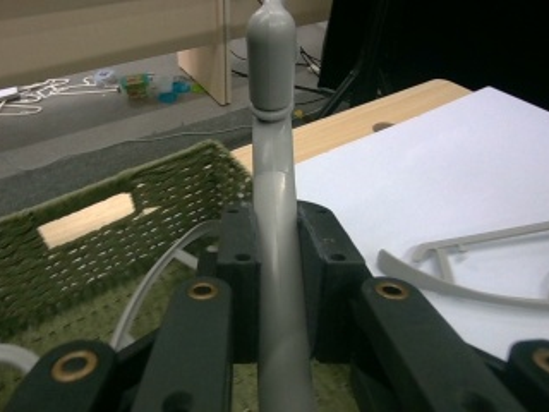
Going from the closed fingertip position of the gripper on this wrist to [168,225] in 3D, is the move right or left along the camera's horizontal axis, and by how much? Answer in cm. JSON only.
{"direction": "left", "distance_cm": 10.9}

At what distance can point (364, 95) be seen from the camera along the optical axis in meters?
1.645

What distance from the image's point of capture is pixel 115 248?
35.3 centimetres

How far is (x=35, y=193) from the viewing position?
1361 millimetres

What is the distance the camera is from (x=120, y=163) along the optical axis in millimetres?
1524

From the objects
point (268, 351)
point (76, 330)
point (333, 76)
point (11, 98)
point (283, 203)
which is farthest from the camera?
point (11, 98)

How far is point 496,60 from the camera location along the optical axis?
1.189m

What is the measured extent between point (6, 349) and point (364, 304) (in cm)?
24.4

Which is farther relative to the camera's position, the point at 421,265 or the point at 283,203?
the point at 421,265

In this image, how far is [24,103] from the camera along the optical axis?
1.817 metres

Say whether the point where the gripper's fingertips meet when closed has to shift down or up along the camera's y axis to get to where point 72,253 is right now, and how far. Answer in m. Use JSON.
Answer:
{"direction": "down", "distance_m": 0.036}

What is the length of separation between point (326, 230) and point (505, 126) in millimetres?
656

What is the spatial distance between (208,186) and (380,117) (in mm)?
407

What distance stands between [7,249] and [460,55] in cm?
140.2

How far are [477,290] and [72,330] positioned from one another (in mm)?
399

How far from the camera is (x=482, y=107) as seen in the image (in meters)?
0.668

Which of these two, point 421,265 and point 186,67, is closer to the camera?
point 421,265

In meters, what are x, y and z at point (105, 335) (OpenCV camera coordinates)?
(-0.153, 0.117, 0.324)

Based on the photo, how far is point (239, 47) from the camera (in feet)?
7.720

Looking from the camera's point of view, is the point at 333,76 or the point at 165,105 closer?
the point at 333,76

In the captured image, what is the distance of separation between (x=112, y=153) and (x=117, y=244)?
136.4cm

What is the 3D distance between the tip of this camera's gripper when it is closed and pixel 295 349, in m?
0.039

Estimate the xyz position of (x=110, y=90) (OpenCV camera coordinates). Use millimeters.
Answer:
(-899, -635, 1966)

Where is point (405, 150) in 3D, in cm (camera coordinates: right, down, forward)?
(19.3, -8.3, 57.1)

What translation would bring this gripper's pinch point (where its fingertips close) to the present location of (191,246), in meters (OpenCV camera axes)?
(-0.092, 0.037, 0.290)

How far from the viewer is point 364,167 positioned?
1.755ft

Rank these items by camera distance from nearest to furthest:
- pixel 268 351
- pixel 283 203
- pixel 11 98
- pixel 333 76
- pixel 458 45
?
pixel 268 351
pixel 283 203
pixel 458 45
pixel 333 76
pixel 11 98
